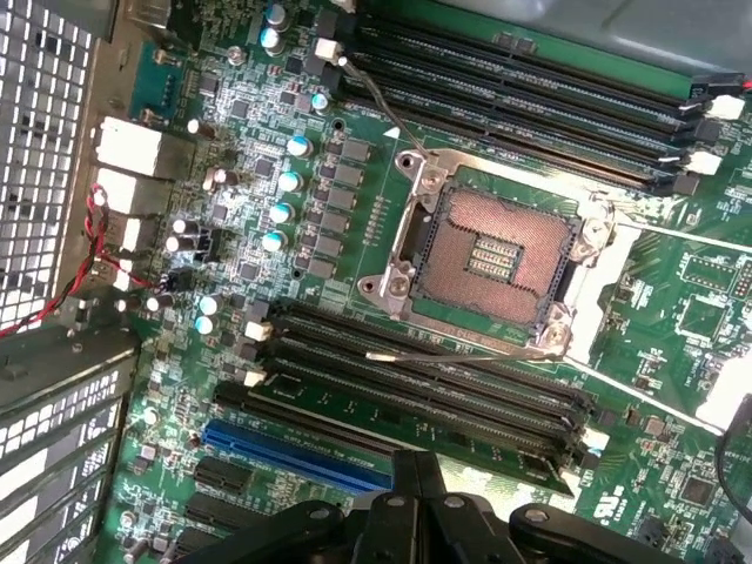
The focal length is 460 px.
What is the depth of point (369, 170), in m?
0.20
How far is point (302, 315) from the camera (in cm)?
20.4
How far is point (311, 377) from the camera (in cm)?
20.8
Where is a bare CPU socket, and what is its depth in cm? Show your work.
Pixel: (488, 259)
Endpoints: (428, 237), (559, 279)
Span in pixels = sqrt((559 - 428)**2 + (279 - 237)**2) = 138 px
True span ~ 5.8 cm
Distance from the camera = focal length * true span / span in pixels = 460 * 5.8 / 138 = 19.3 cm
